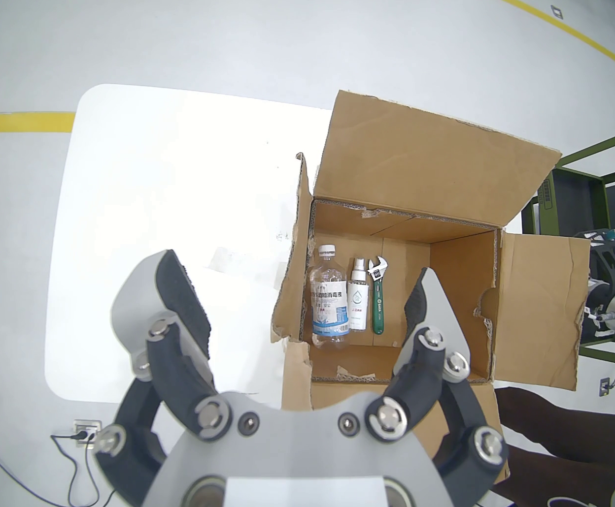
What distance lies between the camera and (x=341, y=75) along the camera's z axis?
47.73 inches

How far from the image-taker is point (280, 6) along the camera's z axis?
3.911 ft

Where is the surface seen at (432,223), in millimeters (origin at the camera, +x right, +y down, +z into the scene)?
(195, -46, 367)

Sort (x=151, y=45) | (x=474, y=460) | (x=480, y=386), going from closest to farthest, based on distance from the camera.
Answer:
1. (x=474, y=460)
2. (x=480, y=386)
3. (x=151, y=45)

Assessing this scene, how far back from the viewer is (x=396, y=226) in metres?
0.398

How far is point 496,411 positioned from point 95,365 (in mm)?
646

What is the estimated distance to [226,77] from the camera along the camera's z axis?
1.095 metres

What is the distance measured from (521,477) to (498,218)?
0.813 meters

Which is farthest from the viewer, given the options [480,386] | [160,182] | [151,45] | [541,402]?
[151,45]

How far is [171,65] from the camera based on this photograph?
1050mm

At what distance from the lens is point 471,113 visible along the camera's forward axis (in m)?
1.353

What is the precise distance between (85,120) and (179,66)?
0.925m

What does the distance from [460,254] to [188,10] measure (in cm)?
165.2

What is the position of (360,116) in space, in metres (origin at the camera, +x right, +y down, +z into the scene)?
(0.055, -0.142, 0.244)

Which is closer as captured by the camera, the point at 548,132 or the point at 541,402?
the point at 541,402

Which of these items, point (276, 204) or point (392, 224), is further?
point (276, 204)

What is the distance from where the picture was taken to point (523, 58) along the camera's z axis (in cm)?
151.5

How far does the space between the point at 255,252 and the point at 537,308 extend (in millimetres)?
465

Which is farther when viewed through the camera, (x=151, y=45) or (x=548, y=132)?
(x=548, y=132)

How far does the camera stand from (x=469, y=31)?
143.3 cm

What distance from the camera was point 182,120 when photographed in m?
0.443

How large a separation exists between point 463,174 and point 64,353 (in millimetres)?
684

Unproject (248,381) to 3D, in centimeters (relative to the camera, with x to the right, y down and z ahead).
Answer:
(-10.9, 23.6, 42.2)
